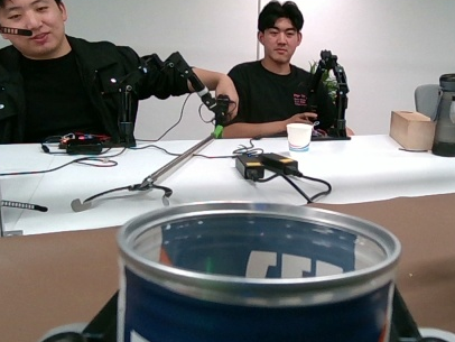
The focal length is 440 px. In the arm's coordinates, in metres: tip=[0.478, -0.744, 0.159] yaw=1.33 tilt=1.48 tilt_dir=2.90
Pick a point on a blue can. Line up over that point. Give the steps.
Blue can: at (256, 306)
Going straight down, the gripper lands at: (263, 313)
Error right in the picture ≈ 0.001 m
Error up in the picture ≈ -0.065 m
Picture right, in the arm's axes = (cos(yaw), sin(yaw)) = (cos(1.33), sin(1.33)) = (0.238, 0.971)
Picture up, in the arm's axes = (-sin(yaw), cos(yaw)) = (-0.971, 0.238)
Move = error right * picture right + error up * picture up = 0.001 * (0.238, 0.971) + (-0.065) * (-0.971, 0.238) = (0.063, -0.014) m
Target = tip + move = (0.478, -0.744) + (0.063, -0.014) = (0.541, -0.758) m
Distance to move = sqrt(0.063^2 + (-0.014)^2) = 0.065 m
Lined up before moving (within 0.02 m)? 0.065 >= 0.02, so no
